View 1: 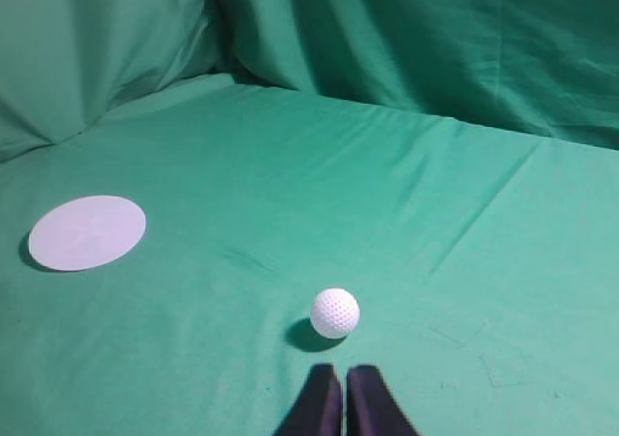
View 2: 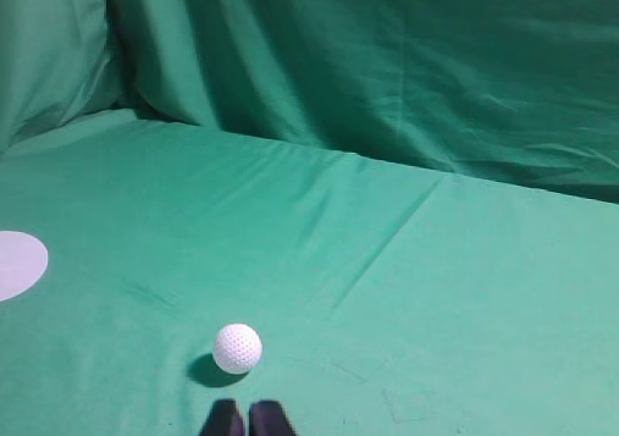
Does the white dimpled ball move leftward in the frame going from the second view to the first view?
no
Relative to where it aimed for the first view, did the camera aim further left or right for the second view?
right
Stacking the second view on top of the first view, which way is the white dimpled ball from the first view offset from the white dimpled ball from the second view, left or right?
right
